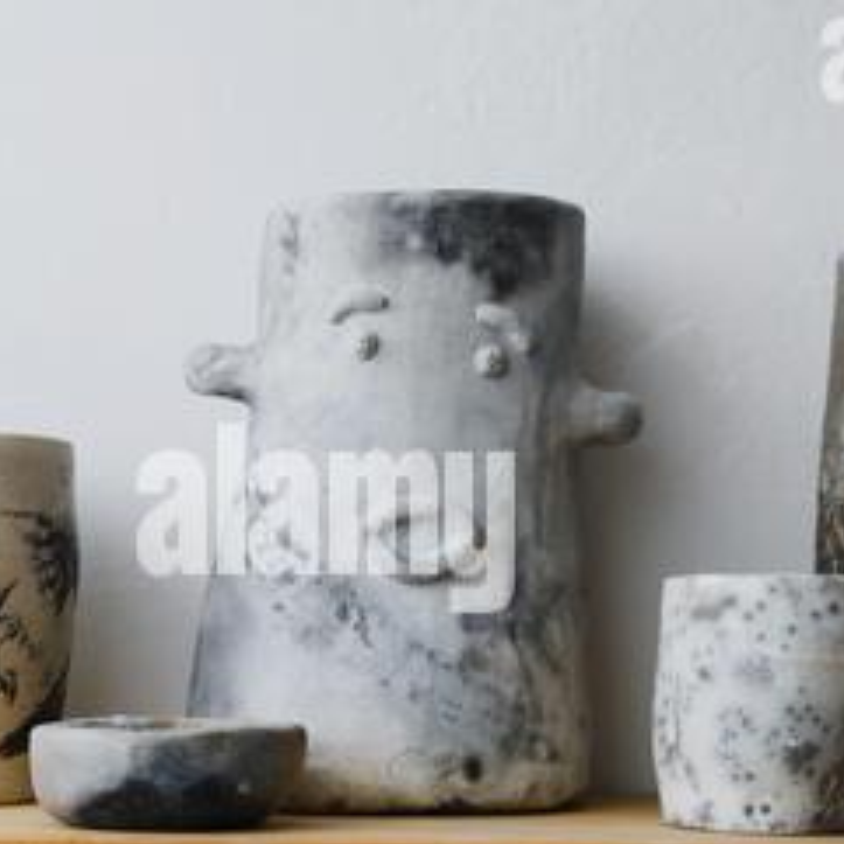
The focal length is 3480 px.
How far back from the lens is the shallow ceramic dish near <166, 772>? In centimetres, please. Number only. 126.3
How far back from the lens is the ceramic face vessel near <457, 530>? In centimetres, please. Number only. 134.2
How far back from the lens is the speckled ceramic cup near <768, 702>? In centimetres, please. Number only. 127.6
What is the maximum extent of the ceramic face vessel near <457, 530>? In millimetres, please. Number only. 238
